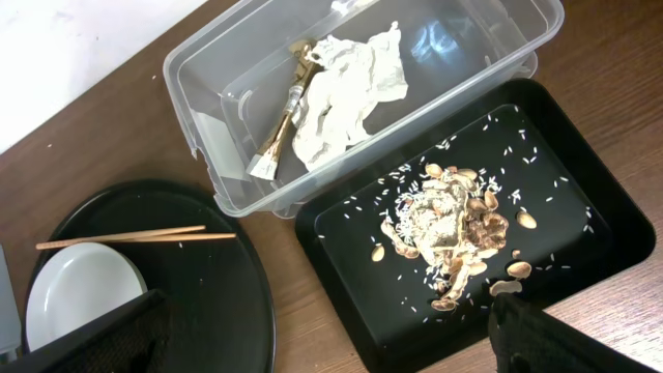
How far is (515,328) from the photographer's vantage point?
82 mm

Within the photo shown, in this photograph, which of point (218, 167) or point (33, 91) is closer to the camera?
point (218, 167)

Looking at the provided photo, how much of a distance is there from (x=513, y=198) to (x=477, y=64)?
147mm

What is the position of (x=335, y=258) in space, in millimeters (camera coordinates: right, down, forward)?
(7, 80, 369)

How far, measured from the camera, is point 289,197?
1.055 feet

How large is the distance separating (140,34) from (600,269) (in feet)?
1.964

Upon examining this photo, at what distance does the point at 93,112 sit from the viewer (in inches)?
19.32

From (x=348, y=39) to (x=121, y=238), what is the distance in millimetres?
376

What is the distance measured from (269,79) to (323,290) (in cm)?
26.1

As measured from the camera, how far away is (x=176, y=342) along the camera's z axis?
0.404m

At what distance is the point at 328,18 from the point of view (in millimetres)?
400

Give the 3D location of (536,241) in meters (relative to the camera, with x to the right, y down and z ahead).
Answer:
(0.200, 0.054, 0.322)

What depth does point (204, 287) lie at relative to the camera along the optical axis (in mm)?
403

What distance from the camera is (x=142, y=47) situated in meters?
0.478

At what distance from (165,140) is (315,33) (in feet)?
0.796

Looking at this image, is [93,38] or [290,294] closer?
[290,294]

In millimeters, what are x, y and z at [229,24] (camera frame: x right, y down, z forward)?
(-97, -158, 327)

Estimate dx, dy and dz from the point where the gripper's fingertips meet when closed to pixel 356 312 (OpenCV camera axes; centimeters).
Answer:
(3.0, 9.8, 25.9)

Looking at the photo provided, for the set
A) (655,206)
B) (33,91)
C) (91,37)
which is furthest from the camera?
(33,91)

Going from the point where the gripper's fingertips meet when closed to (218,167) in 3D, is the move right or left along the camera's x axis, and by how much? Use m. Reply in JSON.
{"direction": "left", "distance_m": 0.102}

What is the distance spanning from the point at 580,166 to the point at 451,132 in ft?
0.394

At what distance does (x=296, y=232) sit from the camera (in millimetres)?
354

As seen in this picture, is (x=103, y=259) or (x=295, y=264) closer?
(x=295, y=264)

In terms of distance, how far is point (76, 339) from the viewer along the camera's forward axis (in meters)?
0.065

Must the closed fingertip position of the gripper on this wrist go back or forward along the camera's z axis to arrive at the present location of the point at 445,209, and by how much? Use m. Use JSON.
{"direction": "forward", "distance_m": 0.242}

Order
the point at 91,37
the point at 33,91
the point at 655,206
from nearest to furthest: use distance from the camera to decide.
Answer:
the point at 655,206 → the point at 91,37 → the point at 33,91

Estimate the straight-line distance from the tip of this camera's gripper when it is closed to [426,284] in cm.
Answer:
27.5
